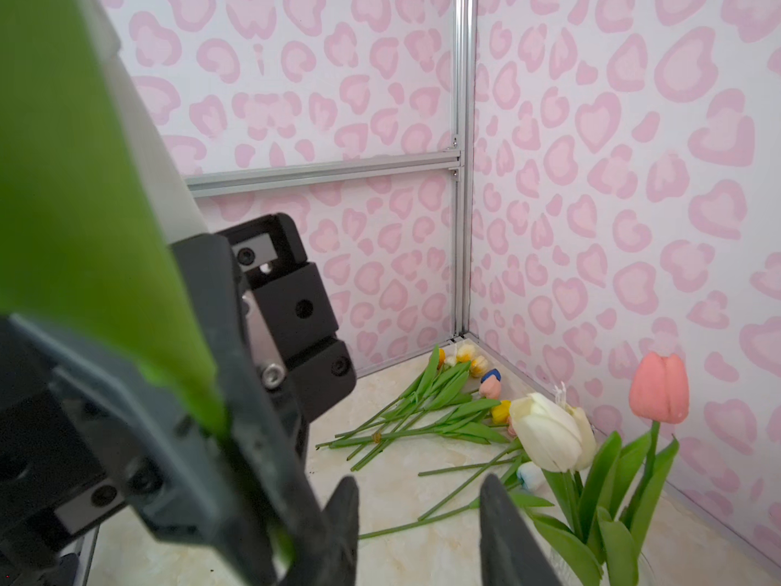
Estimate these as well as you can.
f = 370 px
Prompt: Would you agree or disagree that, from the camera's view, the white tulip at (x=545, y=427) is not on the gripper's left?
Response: Agree.

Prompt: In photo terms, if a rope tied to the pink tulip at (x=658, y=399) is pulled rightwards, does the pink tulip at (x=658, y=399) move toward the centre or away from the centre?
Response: Away from the centre.

